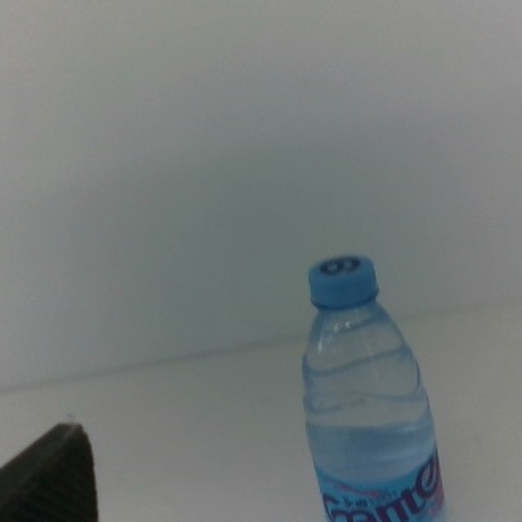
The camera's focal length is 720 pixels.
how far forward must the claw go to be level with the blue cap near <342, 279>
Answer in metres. Measured along the approach axis, the fingertips are short of the blue cap near <342, 279> by 0.204 m.
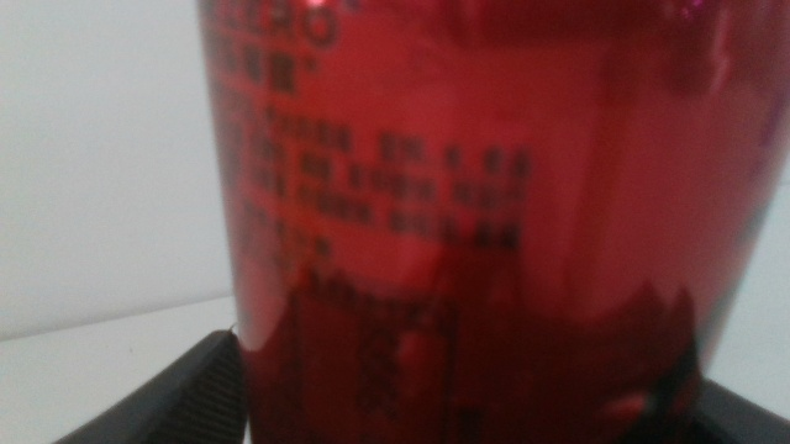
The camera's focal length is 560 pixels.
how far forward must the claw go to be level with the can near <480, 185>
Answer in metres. Measured along the approach axis, the fingertips are short of the can near <480, 185> by 0.028 m.
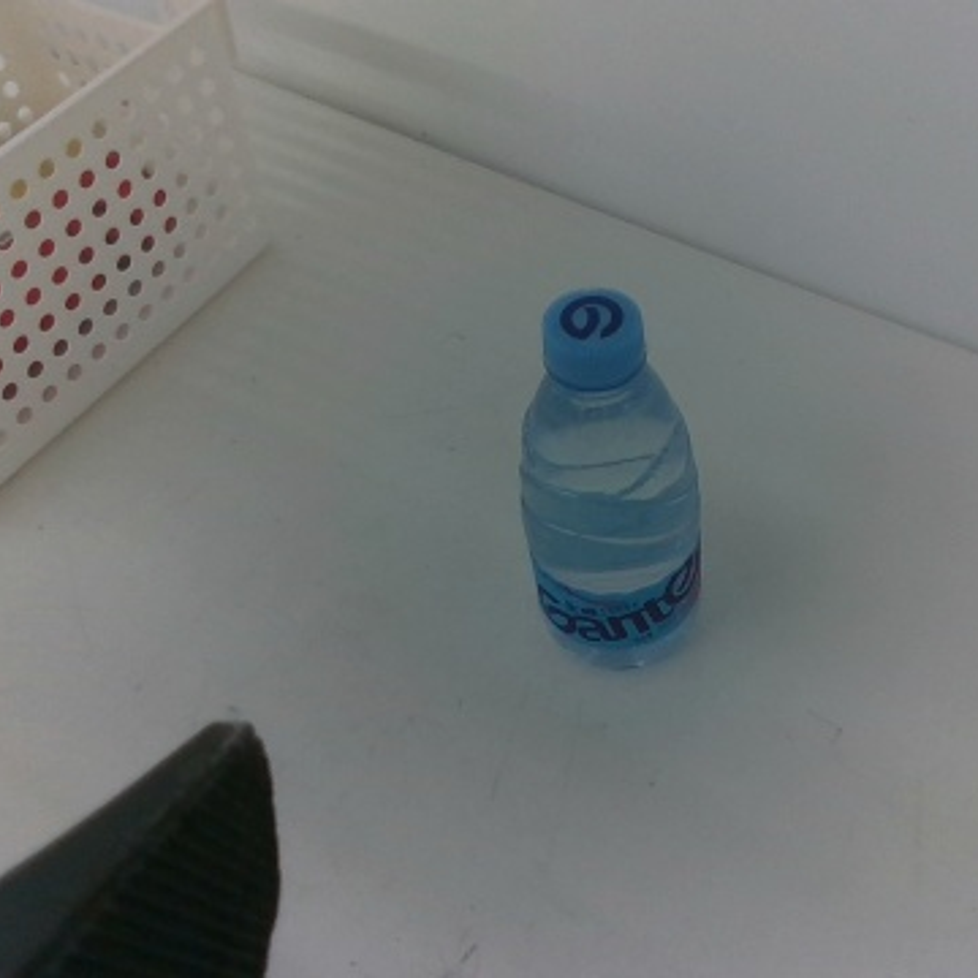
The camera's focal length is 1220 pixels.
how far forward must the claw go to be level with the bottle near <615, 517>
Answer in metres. Measured along the approach axis, the fingertips are short of the bottle near <615, 517> by 0.281 m.
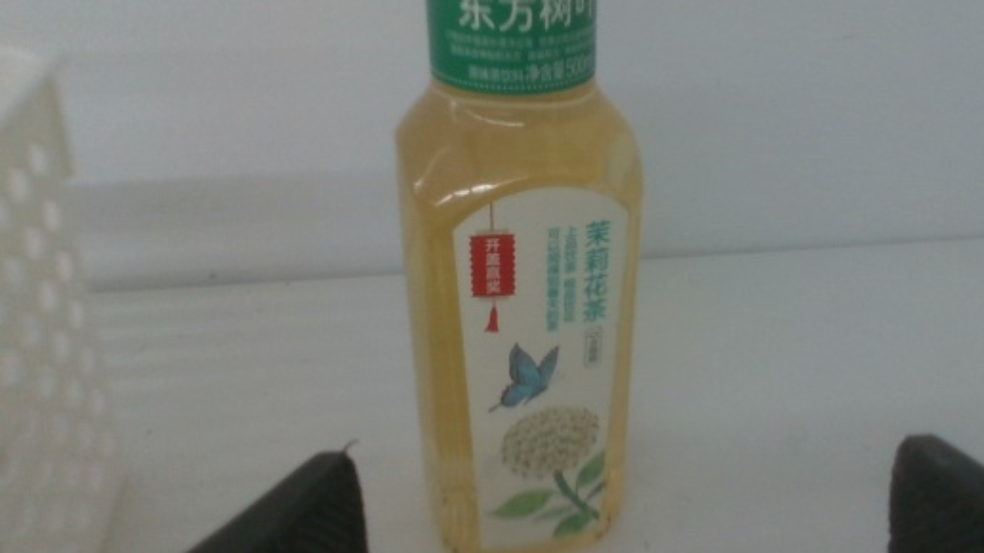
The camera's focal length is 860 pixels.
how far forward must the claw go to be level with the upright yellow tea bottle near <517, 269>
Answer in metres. Measured along the approach axis, the fingertips are short of the upright yellow tea bottle near <517, 269> by 0.099 m.
